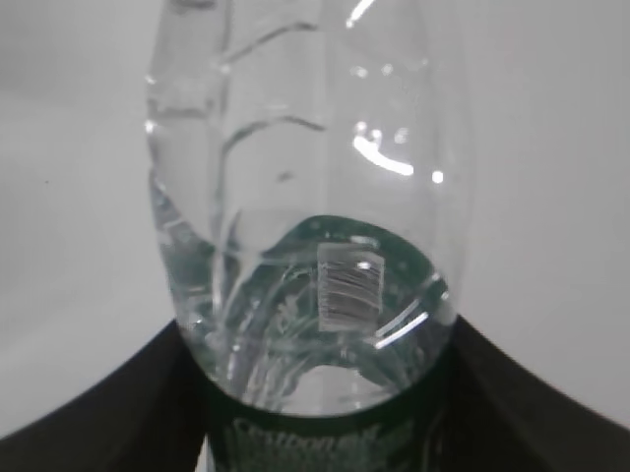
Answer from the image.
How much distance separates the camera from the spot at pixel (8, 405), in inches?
9.7
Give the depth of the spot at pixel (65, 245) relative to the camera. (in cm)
27.3
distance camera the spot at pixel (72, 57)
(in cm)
26.1
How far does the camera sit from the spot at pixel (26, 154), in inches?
9.4
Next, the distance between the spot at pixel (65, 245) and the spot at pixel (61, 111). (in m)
0.074
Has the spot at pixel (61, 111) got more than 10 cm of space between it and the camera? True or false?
true
